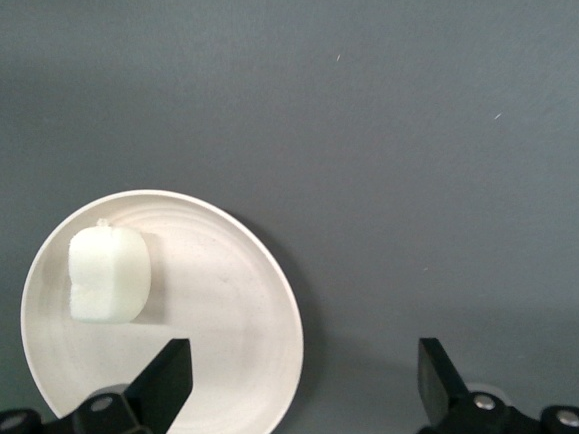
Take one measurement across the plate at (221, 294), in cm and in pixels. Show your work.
True span ≈ 19.4 cm
Opposite edges: (29, 273), (300, 368)
Span in pixels = sqrt((300 - 29)^2 + (368 - 273)^2) = 287 px
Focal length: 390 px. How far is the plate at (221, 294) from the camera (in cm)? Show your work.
Depth = focal length * true span / span in pixels = 390 * 19.4 / 287 = 26.4 cm
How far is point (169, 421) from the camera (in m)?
0.131
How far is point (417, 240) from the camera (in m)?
0.261
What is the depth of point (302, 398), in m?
0.281
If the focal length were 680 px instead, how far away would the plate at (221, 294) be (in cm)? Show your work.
Depth = focal length * true span / span in pixels = 680 * 19.4 / 287 = 46.0 cm
